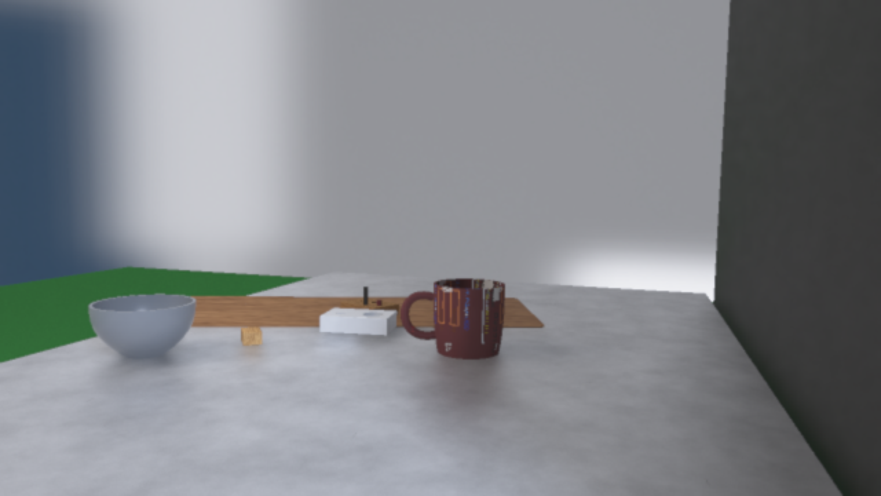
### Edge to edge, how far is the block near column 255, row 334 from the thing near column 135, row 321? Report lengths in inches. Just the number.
2.2

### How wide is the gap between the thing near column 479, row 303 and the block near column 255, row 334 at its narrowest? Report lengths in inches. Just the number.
6.6

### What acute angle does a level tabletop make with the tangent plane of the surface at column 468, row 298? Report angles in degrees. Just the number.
90

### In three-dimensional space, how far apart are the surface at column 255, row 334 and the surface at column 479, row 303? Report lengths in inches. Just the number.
10.5

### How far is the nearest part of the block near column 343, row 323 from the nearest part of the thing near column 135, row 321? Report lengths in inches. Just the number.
6.1

